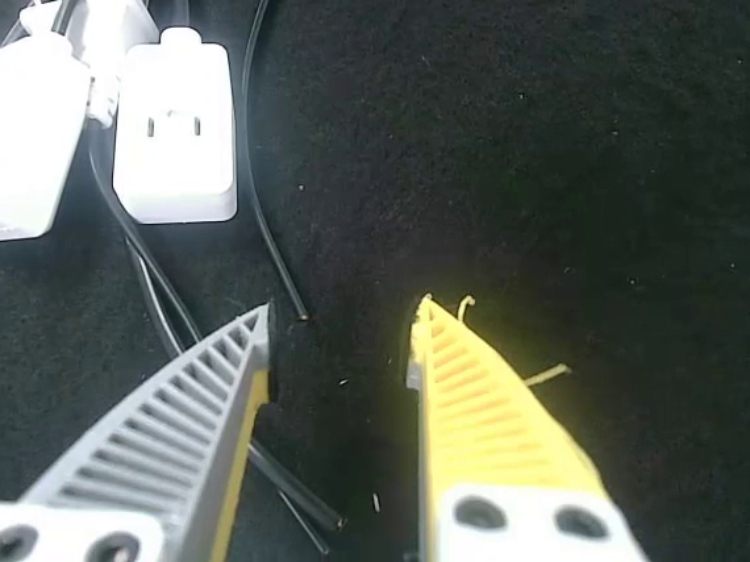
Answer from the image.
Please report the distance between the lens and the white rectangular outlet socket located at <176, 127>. 16.0 cm
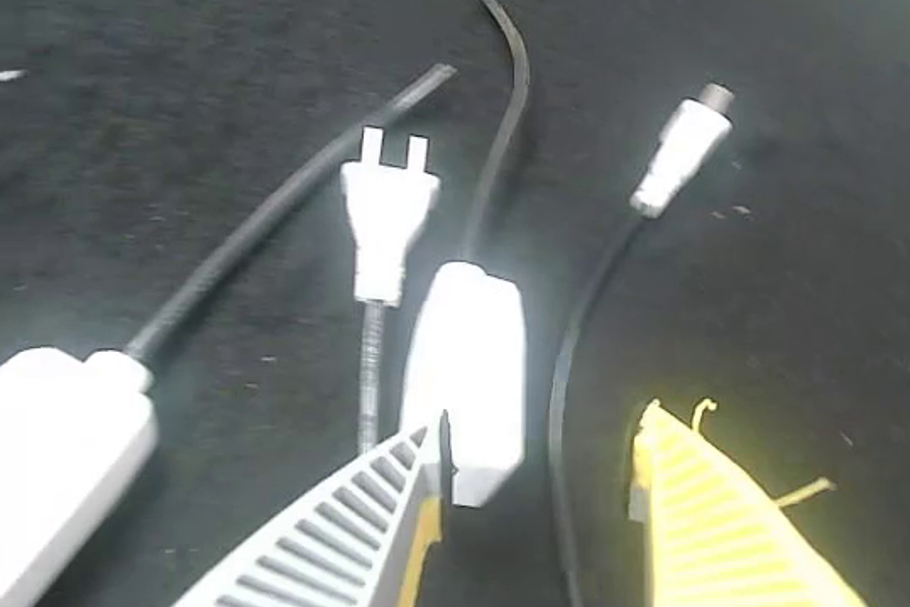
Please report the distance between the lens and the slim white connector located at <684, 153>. 25.8 cm
